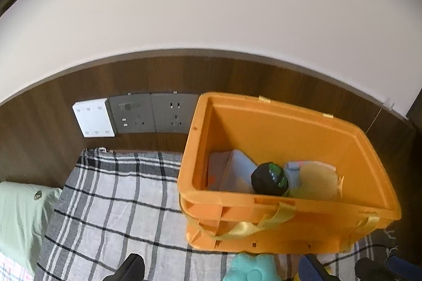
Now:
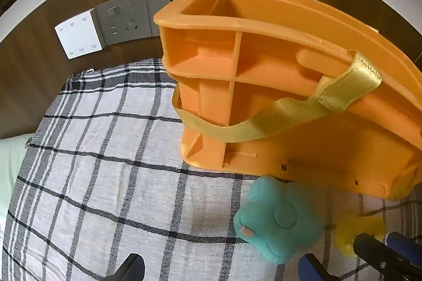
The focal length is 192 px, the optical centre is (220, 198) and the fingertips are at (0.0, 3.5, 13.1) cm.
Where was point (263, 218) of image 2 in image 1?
[241, 279]
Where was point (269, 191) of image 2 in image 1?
[244, 263]
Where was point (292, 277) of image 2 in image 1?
out of view
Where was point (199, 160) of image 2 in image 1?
[199, 244]
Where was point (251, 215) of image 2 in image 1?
[233, 277]
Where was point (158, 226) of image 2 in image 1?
out of view
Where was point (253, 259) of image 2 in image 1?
out of view
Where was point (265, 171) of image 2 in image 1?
[241, 249]
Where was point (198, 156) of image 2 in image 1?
[198, 241]
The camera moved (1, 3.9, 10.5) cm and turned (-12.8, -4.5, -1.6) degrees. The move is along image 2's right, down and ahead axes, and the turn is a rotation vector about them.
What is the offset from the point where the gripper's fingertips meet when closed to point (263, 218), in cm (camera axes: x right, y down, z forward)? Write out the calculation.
Match in image 1: (241, 279)
Lens distortion: too large to triangulate
Depth by eye ≈ 15.2 cm
Right of the camera = (x - centre x) * depth / focal length = (263 - 220) * 15.2 / 192 = 3.4 cm
Down from the camera = (y - centre y) * depth / focal length = (218 - 198) * 15.2 / 192 = 1.6 cm
Offset = (right, down, depth) - fingertips = (3.4, 1.6, 15.2) - (0.0, 3.5, 13.1) = (3.4, -1.9, 2.1) cm
Is that point where the fingertips would close? no
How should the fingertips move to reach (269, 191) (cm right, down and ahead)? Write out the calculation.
Match in image 1: (244, 263)
Lens distortion: too large to triangulate
Depth by eye ≈ 16.2 cm
Right of the camera = (x - centre x) * depth / focal length = (269 - 220) * 16.2 / 192 = 4.1 cm
Down from the camera = (y - centre y) * depth / focal length = (191 - 198) * 16.2 / 192 = -0.6 cm
Offset = (right, down, depth) - fingertips = (4.1, -0.6, 16.2) - (0.0, 3.5, 13.1) = (4.1, -4.1, 3.1) cm
Is that point where the fingertips would close? no
